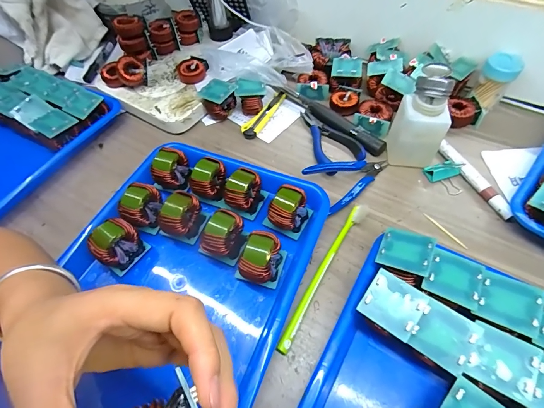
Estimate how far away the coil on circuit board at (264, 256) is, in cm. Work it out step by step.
Edges: (269, 231), (252, 283)
True span parallel to the image plane ≈ 5.6 cm
Span in the image = √((269 - 252)² + (283 - 231)²) = 55 px
Focal length ≈ 310 px
Depth = focal length × true span / span in the image = 310 × 5.6 / 55 = 31.6 cm
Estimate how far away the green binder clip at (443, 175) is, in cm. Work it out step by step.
Edges: (422, 171), (460, 171)
True span parallel to the image plane ≈ 4.8 cm
Span in the image = 460 - 422 = 38 px
Depth = focal length × true span / span in the image = 310 × 4.8 / 38 = 39.2 cm
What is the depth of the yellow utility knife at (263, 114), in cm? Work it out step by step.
Edges: (243, 135), (285, 96)
True span parallel to the image plane ≈ 8.9 cm
Span in the image = √((285 - 243)² + (135 - 96)²) = 57 px
Depth = focal length × true span / span in the image = 310 × 8.9 / 57 = 48.4 cm
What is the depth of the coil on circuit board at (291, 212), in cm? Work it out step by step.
Edges: (300, 188), (279, 232)
True span parallel to the image plane ≈ 5.6 cm
Span in the image = √((300 - 279)² + (232 - 188)²) = 49 px
Depth = focal length × true span / span in the image = 310 × 5.6 / 49 = 35.4 cm
